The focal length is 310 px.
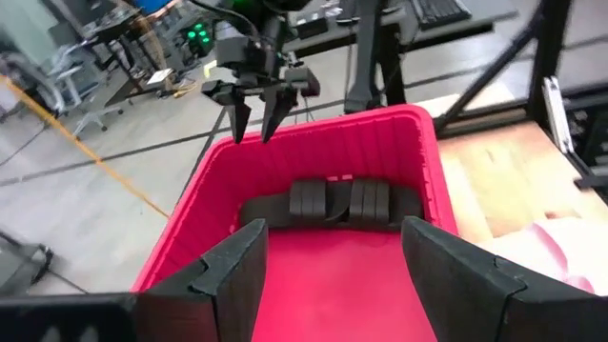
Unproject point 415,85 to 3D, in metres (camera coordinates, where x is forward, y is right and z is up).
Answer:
(2.562, 0.934, 0.715)

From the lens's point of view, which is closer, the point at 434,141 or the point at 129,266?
the point at 434,141

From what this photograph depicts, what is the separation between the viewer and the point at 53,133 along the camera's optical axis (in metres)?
4.34

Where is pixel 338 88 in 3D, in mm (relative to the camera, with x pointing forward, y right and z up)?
(2837, 320, 761)

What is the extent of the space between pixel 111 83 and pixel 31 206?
2.56 meters

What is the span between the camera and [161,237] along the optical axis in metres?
0.51

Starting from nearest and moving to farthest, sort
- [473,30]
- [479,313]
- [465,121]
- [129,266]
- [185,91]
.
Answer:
[479,313] → [465,121] → [473,30] → [129,266] → [185,91]

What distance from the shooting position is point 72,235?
8.106ft

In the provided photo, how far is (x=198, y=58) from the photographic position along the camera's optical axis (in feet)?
15.52

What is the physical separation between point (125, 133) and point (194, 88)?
1.00 metres

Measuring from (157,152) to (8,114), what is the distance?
452.8 cm

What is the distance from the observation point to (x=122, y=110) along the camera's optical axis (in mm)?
4194

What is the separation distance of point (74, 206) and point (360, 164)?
308.7cm

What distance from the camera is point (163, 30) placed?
4.36 metres

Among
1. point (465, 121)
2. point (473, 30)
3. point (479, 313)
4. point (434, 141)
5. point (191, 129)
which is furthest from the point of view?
point (191, 129)

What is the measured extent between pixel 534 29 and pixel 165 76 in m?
4.33

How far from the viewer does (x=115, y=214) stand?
249.1 centimetres

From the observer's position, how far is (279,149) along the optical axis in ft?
2.11

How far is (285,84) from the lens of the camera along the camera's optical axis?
1.378ft

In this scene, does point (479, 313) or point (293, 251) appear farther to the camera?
point (293, 251)

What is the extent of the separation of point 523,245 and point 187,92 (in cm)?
405.9

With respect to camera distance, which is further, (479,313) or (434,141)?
(434,141)

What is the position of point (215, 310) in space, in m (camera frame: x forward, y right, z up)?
(0.060, -0.017, -0.027)
